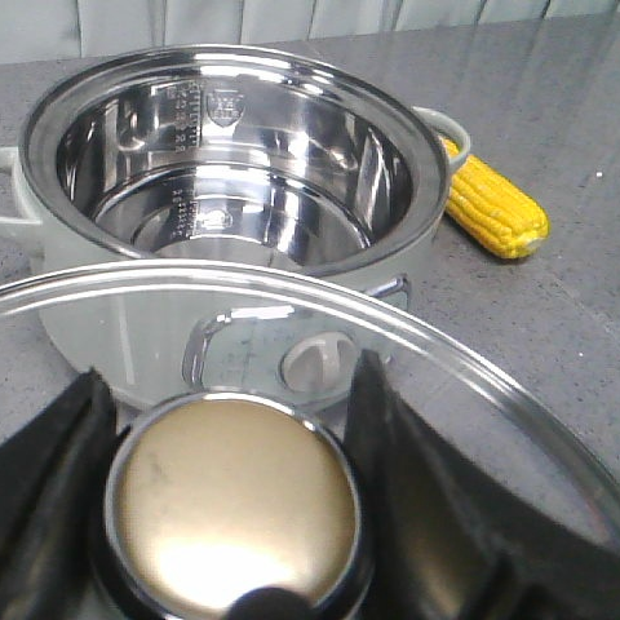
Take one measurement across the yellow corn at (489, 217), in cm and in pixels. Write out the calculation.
Real size ≈ 5.0 cm
Opposite edges: (474, 237), (515, 186)
Size in pixels = √((515 - 474)² + (237 - 186)²) = 65 px
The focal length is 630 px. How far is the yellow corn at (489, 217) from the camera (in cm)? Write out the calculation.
Depth = focal length × real size / size in pixels = 630 × 5.0 / 65 = 48.5 cm
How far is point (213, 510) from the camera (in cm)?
9.5
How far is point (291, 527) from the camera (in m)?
0.094
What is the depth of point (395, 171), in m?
0.378
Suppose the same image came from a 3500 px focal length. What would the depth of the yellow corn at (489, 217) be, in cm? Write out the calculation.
Depth = focal length × real size / size in pixels = 3500 × 5.0 / 65 = 269.2 cm
